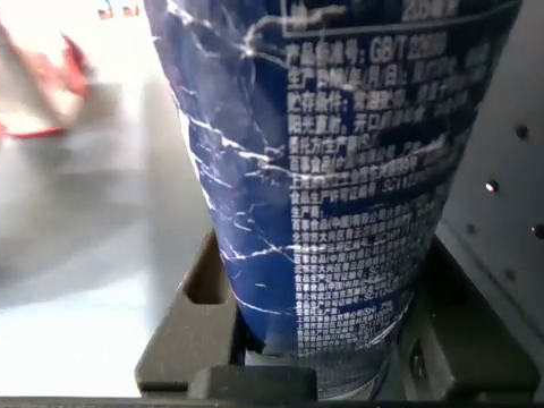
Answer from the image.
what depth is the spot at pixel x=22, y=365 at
213 mm

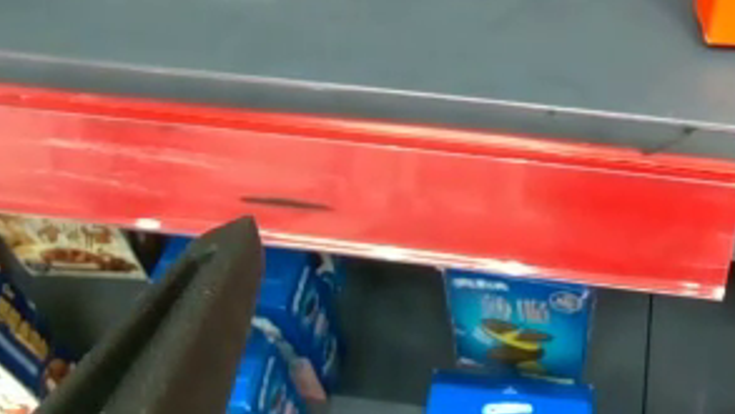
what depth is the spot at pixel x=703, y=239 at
219 mm

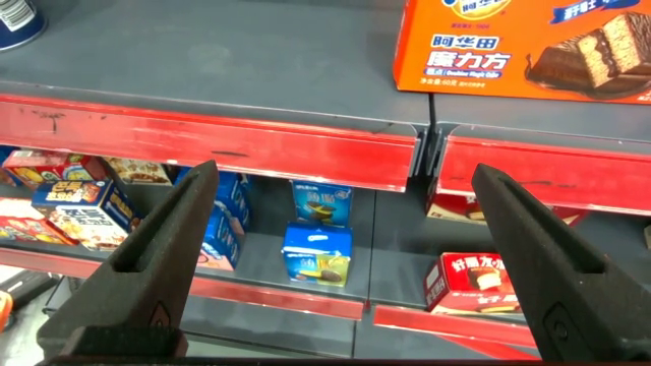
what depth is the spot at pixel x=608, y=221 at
635 mm

